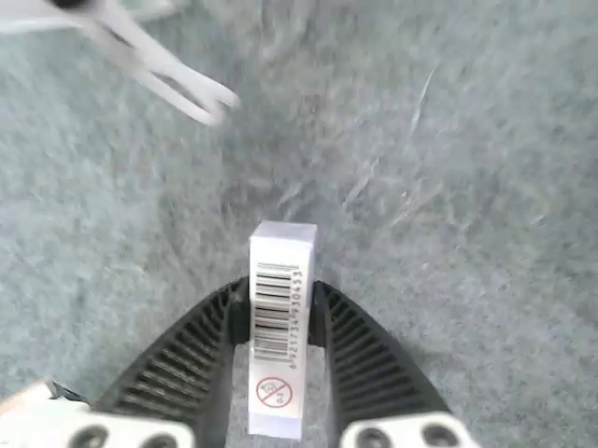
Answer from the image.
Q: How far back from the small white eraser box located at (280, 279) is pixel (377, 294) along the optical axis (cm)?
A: 14.0 centimeters.
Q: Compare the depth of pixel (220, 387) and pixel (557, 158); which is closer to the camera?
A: Pixel (220, 387).
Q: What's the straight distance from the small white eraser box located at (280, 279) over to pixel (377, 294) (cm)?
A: 15.1 centimeters.
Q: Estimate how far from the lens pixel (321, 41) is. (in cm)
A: 26.2 centimeters.
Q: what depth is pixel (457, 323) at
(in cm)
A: 25.5 centimeters.
